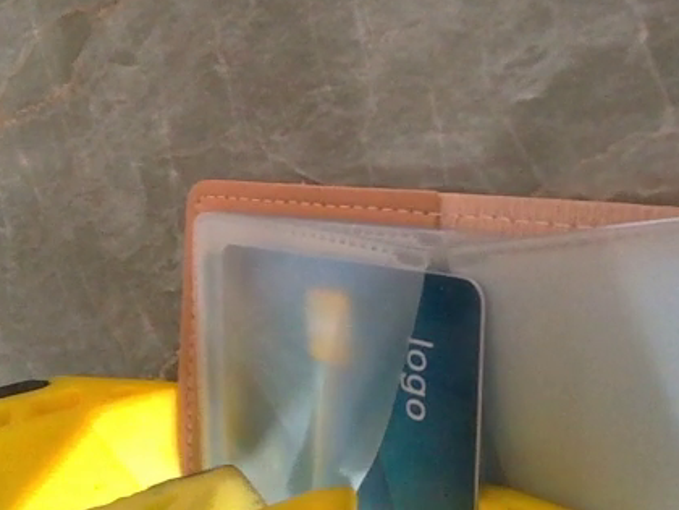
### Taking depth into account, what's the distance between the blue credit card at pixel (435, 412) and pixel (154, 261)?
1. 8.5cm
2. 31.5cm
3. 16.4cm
1. 8.5cm

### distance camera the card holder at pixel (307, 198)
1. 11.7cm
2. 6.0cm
1. 11.7cm

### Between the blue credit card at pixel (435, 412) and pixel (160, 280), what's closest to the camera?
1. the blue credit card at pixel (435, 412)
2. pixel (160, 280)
1. the blue credit card at pixel (435, 412)

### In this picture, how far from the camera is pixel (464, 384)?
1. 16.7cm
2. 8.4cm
2. 8.4cm

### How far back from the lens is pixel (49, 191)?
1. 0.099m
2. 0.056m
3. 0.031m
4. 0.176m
4. 0.176m

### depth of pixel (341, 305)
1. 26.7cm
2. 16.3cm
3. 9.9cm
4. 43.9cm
3. 9.9cm

